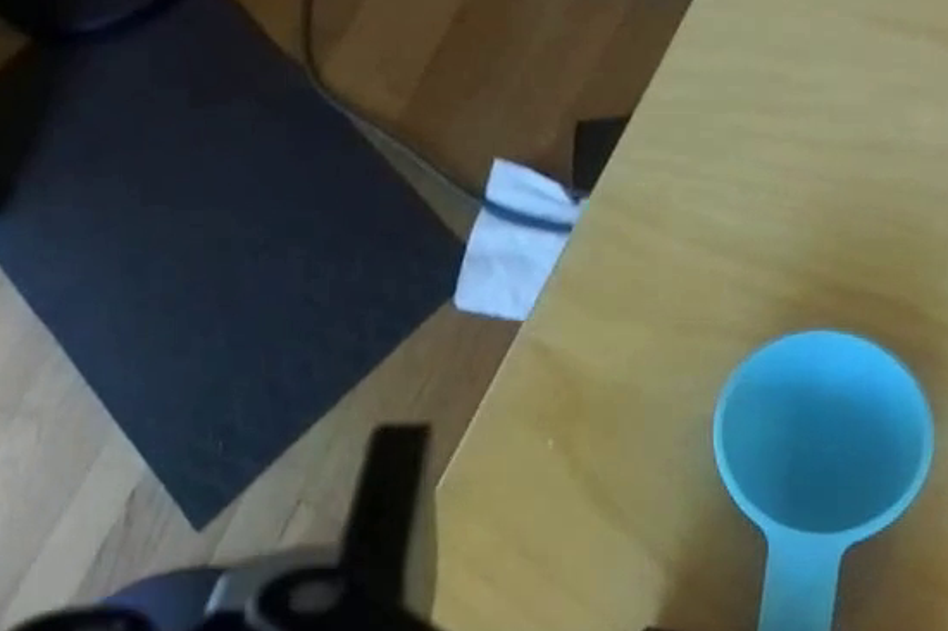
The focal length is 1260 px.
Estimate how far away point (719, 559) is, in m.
0.445
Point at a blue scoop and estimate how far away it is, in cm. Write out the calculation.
Pixel: (821, 424)
Edge pixels: (713, 443), (876, 532)
Size in pixels = sqrt((876 - 713)^2 + (532 - 443)^2) = 186 px
Physical size ≈ 5.9 cm
Depth = focal length * physical size / size in pixels = 1260 * 5.9 / 186 = 40.0 cm
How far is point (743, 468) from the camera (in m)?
0.421
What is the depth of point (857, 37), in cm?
48.6
